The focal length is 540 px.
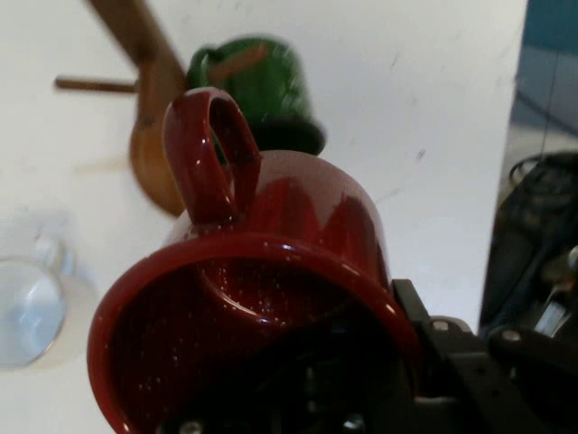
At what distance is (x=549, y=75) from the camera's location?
108.8 cm

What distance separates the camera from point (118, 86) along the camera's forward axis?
35.3 centimetres

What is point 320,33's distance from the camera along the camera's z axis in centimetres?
52.1

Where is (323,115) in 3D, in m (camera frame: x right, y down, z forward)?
(0.031, -0.093, 0.502)

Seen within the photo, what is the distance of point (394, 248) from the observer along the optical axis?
46.8cm

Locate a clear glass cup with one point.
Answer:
[28, 298]

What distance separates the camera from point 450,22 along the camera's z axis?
511mm

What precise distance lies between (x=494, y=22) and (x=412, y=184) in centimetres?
17.3

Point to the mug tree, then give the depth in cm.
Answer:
(148, 89), 29.0 cm

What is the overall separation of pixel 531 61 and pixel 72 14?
89.3cm

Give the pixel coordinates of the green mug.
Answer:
(262,86)

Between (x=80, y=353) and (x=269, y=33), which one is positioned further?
(x=269, y=33)

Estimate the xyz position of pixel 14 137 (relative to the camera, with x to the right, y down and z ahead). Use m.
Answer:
(-0.262, -0.075, 0.527)

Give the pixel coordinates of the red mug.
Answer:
(271, 270)

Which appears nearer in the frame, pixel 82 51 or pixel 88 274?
pixel 88 274

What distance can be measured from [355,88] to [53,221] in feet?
0.99

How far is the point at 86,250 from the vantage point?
19.52 inches

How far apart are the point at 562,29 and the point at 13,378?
103.8 cm

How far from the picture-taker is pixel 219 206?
0.418 feet

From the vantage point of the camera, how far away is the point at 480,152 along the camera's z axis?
48.1 centimetres
